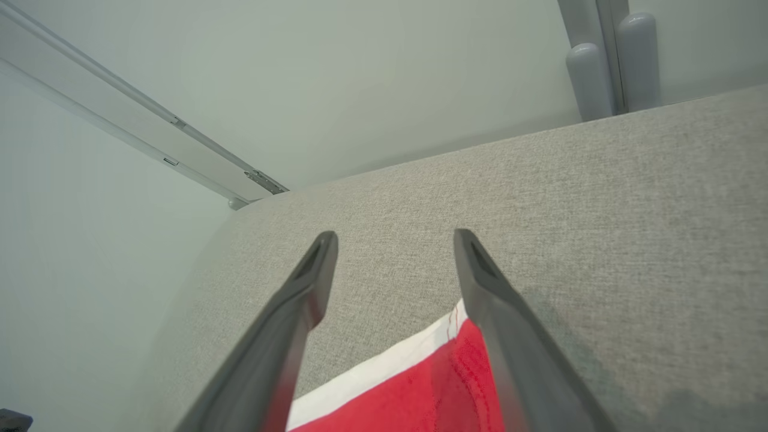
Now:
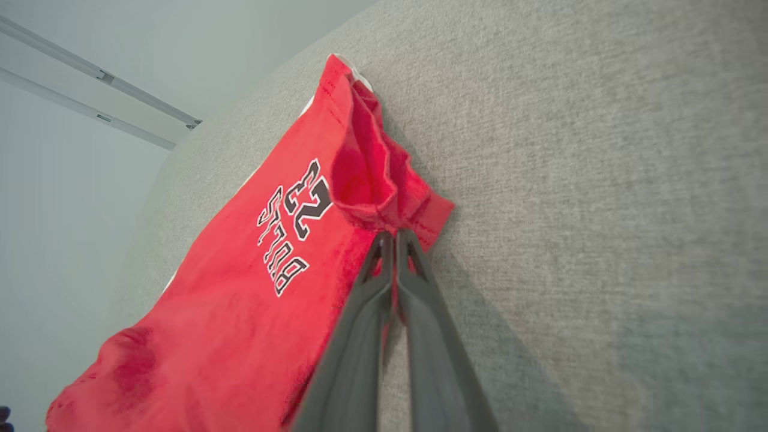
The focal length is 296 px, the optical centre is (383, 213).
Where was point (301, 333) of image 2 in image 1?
out of view
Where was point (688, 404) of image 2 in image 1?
out of view
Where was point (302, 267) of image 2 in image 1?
out of view
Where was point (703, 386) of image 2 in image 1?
out of view
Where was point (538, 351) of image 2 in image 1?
out of view
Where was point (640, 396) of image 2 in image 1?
out of view
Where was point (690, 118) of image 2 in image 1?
out of view
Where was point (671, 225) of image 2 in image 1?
out of view
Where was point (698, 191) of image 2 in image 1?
out of view
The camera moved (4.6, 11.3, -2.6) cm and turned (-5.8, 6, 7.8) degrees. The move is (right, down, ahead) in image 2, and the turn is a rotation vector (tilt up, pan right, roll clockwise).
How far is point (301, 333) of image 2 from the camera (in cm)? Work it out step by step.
Same point in image 1: out of view, so can't triangulate
Depth by eye ≈ 12.4 cm
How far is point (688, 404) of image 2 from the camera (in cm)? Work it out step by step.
Same point in image 1: out of view, so can't triangulate
Depth by eye ≈ 6.2 cm
